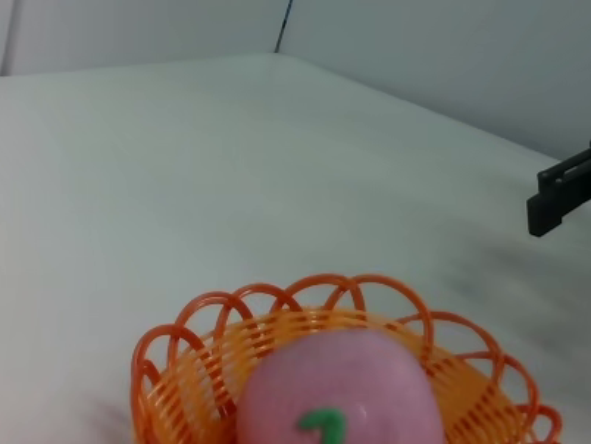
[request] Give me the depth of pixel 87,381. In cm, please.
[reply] 31.9cm
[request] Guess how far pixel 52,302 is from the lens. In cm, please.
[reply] 35.8cm
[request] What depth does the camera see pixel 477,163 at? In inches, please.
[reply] 28.6in
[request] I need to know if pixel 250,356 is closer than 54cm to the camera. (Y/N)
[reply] Y
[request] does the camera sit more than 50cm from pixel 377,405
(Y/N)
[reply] N
